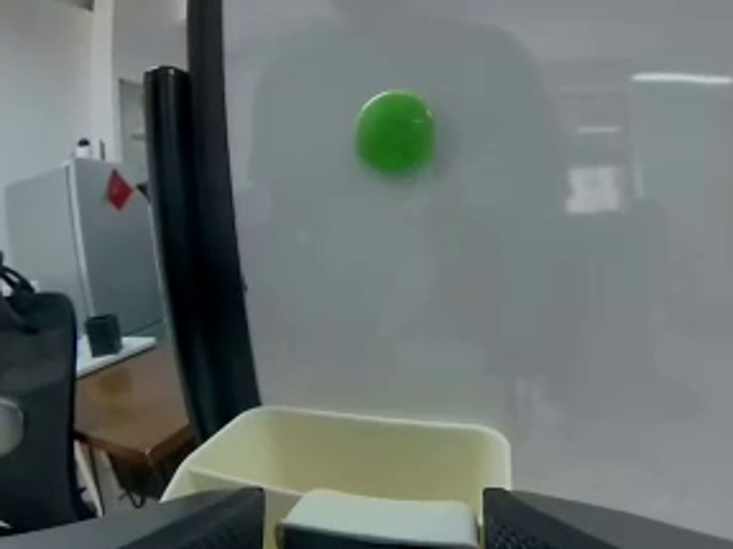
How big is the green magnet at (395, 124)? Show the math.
Real size ≈ 3.5 cm
Endpoints: (395, 90), (395, 177)
Size in pixels = 177 - 90 = 87 px
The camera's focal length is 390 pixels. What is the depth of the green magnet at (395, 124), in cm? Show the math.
Distance from the camera = focal length × real size / size in pixels = 390 × 3.5 / 87 = 15.7 cm
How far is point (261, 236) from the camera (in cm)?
17.7
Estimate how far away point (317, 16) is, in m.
0.15
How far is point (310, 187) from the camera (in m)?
0.17
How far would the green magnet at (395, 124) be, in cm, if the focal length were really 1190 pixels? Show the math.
Distance from the camera = focal length × real size / size in pixels = 1190 × 3.5 / 87 = 47.9 cm
